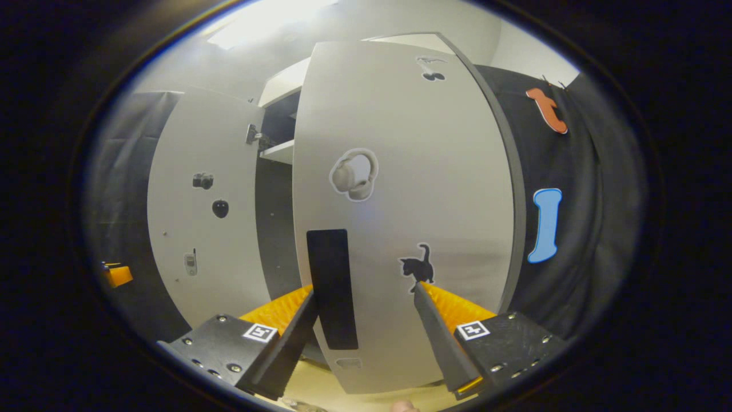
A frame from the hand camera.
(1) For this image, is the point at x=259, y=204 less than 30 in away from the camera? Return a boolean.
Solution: True
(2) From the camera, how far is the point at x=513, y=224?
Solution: 171 mm from the camera.
